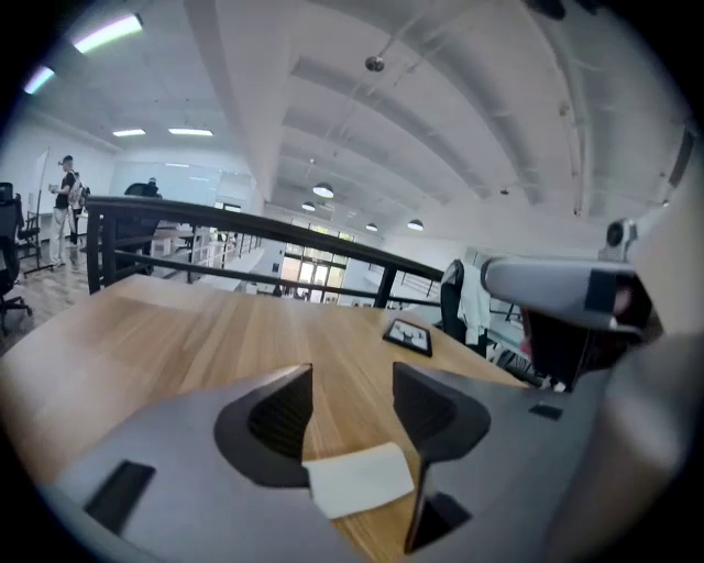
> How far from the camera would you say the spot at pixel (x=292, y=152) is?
3.90 meters
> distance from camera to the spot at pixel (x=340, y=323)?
0.50 meters
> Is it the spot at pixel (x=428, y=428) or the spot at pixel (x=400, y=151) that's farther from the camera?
the spot at pixel (x=400, y=151)
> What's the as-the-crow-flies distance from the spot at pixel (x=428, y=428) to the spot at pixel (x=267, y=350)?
0.31 meters
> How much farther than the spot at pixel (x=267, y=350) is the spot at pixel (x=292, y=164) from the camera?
4.14 meters
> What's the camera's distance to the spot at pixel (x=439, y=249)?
5.15 meters
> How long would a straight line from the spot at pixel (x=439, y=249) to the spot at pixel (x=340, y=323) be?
5.65 meters
